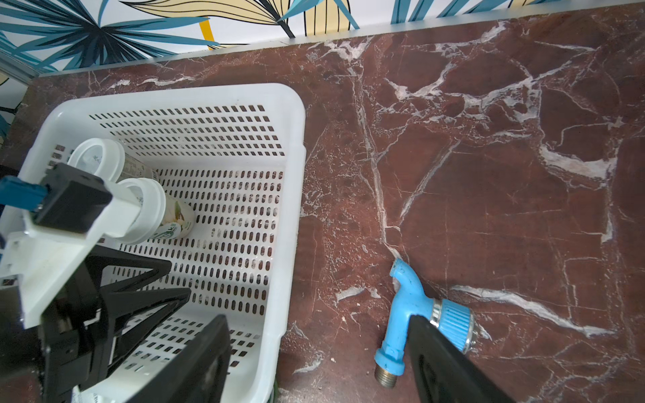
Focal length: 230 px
Prompt: am i left of the blue tap fitting at (x=448, y=315)
A: Yes B: No
Response: A: Yes

Prompt: am i left of the basket at (x=218, y=139)
A: Yes B: No
Response: B: No

